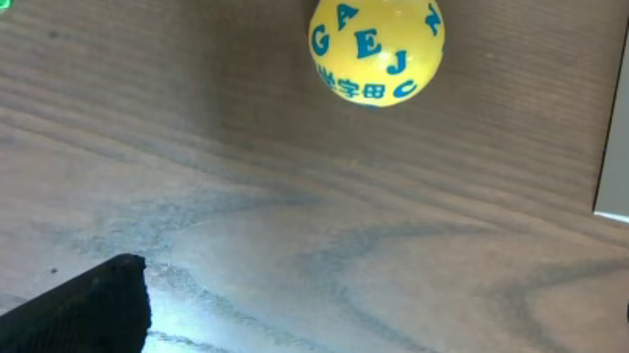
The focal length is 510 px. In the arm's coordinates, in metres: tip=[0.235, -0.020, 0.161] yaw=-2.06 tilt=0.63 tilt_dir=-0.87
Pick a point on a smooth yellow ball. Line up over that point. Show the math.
Smooth yellow ball: pixel (375, 25)
Spot straight below the gripper: (289, 209)
Error right in the picture ≈ 0.028 m
Error up in the picture ≈ 0.082 m
Picture right, in the arm's axes = (cos(yaw), sin(yaw)) = (cos(-2.06), sin(-2.06)) = (-0.470, -0.883)
Picture up, in the arm's axes = (-sin(yaw), cos(yaw)) = (0.883, -0.470)
Move = error right × picture right + error up × picture up = 0.028 × (-0.470, -0.883) + 0.082 × (0.883, -0.470) = (0.059, -0.063) m
Target = tip + move = (0.235, -0.020) + (0.059, -0.063) = (0.294, -0.083) m
Distance to move = √(0.059² + (-0.063)²) = 0.086 m
Lined up before the move (within 0.02 m)? 0.086 ≥ 0.02, so no
